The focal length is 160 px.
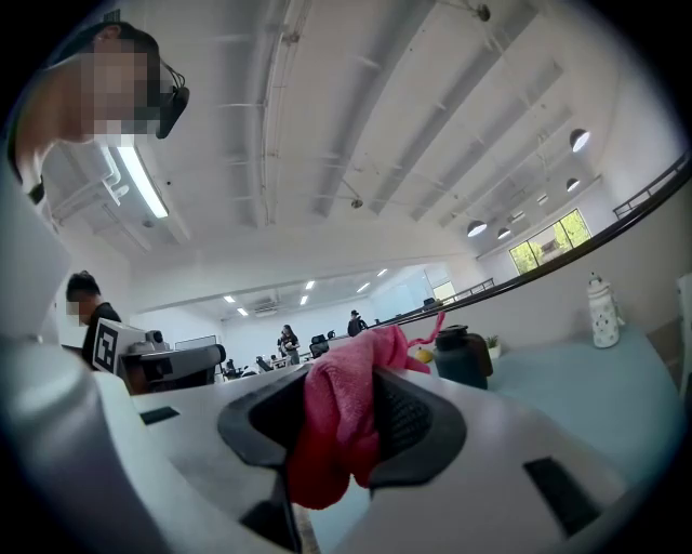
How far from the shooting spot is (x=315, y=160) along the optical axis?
2.263 metres

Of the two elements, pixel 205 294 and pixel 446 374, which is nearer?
pixel 446 374

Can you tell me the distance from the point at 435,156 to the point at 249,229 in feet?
13.622

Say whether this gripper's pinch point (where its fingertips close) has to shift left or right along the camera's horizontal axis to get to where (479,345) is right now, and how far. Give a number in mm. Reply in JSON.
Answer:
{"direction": "right", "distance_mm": 333}

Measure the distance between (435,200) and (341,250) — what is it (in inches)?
120.69

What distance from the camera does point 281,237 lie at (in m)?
2.997

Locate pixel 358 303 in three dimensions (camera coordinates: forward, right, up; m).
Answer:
(6.078, 0.486, -0.805)

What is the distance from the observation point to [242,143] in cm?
149.5

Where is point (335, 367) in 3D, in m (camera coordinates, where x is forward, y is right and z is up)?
(0.083, -0.005, -0.047)

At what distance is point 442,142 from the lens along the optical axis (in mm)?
2390

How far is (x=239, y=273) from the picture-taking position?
2511mm

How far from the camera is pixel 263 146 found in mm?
1497

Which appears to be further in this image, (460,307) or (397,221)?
(397,221)

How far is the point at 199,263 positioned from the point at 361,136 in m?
3.358

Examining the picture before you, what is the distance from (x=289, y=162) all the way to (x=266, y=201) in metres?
0.718

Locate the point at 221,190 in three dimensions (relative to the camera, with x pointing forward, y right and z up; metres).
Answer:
(1.957, -1.920, 1.410)

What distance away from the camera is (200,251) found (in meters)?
2.344

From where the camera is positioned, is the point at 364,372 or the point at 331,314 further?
the point at 331,314

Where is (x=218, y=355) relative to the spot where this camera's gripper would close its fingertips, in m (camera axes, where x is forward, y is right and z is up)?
(0.044, -0.139, -0.032)

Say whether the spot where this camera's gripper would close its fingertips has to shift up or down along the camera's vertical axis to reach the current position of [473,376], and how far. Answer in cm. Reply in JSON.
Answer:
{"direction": "down", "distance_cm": 19.1}

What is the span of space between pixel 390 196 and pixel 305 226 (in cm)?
209.3

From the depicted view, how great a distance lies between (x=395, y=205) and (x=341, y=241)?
6.242 feet

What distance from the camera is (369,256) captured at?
359.7 cm

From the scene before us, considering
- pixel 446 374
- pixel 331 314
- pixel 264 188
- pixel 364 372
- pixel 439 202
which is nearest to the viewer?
pixel 364 372

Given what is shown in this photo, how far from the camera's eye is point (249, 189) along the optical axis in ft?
7.161

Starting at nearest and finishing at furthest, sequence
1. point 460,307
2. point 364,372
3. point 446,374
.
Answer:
point 364,372 < point 446,374 < point 460,307

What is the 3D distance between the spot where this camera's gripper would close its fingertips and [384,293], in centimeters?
614.8
